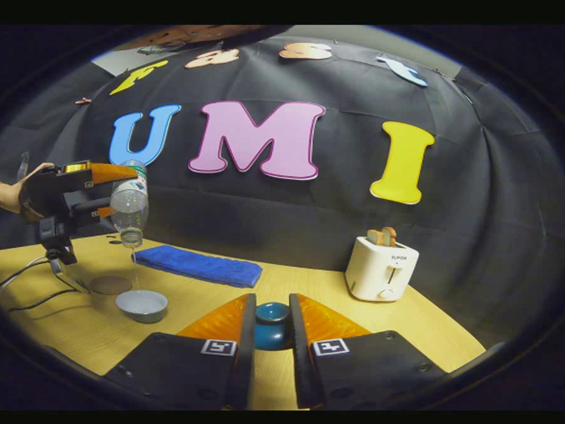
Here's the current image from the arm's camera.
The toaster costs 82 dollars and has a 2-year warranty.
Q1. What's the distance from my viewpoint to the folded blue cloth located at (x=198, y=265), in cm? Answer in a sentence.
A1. I'd estimate 43.0 centimeters.

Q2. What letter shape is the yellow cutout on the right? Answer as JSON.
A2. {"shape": "I"}

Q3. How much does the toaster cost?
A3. The toaster costs 82 dollars.

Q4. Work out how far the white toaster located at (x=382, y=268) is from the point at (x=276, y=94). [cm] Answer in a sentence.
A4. It comes to 59.0 centimeters.

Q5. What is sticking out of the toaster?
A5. Slices of bread

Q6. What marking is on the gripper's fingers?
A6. Each finger has a black and white square tag on it.

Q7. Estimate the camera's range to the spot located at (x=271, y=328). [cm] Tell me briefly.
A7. Somewhere near 9.9 centimeters.

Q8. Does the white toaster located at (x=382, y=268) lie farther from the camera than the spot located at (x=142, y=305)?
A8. Yes

